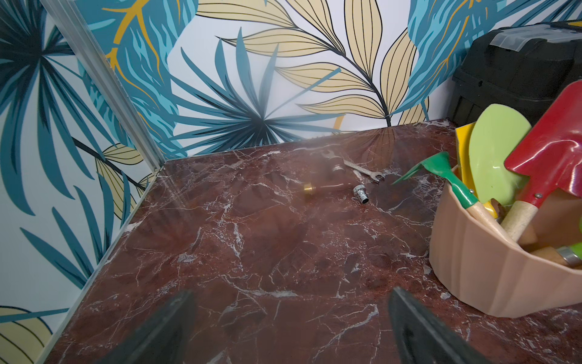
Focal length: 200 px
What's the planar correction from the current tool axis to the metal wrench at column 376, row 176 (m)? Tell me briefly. Move the gripper 0.175 m right and 0.090 m down.
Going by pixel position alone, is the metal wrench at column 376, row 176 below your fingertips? No.
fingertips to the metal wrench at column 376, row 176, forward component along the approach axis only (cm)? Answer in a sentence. The metal wrench at column 376, row 176 lies ahead of the gripper tips, along the gripper axis, by 30.9 cm.
